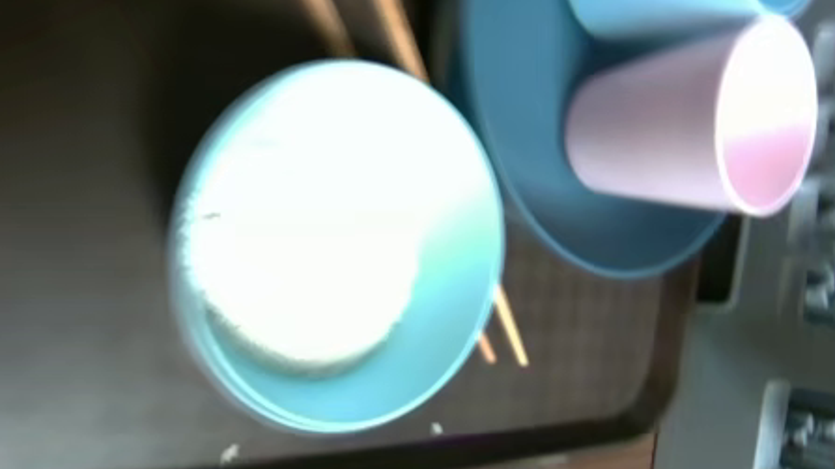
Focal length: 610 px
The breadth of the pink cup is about 69 mm.
